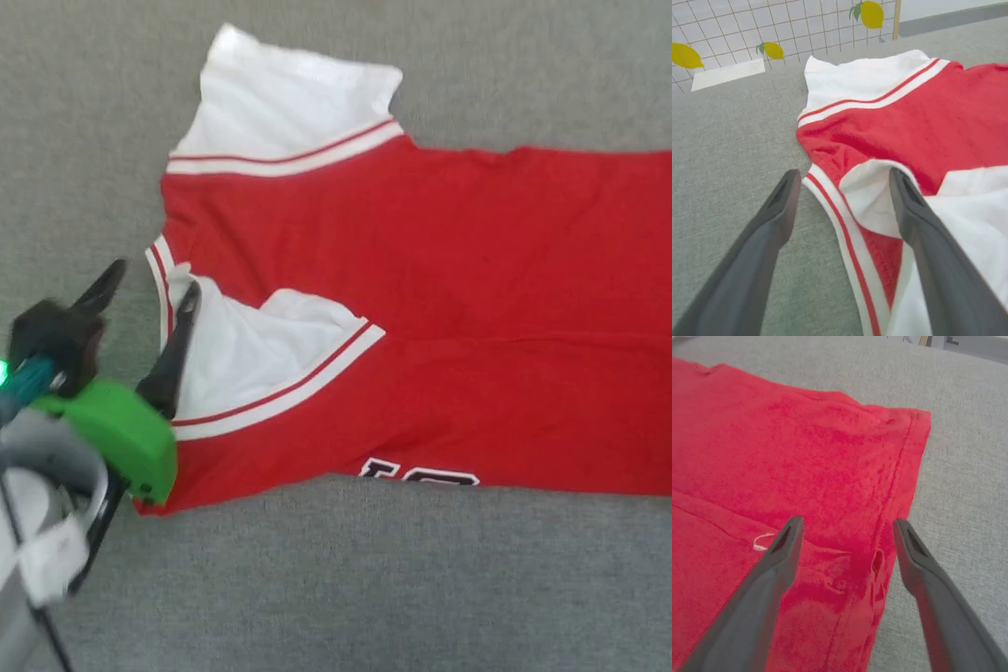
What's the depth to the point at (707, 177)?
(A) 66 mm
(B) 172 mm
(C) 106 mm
B
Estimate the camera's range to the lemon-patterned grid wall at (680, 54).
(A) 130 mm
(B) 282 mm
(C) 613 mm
C
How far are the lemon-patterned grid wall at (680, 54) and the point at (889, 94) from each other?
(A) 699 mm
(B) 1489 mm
A
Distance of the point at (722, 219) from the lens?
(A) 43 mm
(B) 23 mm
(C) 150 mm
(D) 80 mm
C
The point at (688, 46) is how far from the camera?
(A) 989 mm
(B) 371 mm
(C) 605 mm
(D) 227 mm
C
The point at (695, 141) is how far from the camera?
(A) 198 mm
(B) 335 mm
A
